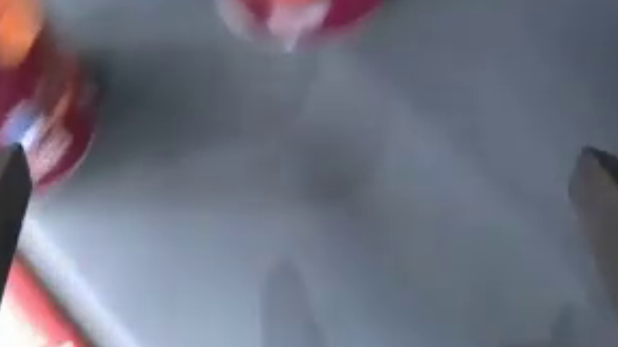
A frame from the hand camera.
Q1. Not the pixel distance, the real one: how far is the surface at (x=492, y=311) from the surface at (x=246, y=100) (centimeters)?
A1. around 11.1cm

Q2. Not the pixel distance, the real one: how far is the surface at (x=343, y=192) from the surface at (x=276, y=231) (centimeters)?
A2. around 2.7cm

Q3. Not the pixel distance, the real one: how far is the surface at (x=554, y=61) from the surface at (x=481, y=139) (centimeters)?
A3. around 4.4cm

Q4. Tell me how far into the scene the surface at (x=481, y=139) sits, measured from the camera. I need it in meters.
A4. around 0.259m

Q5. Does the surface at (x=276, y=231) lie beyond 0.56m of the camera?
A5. no

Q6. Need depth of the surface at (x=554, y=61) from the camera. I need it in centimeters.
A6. around 27.4cm

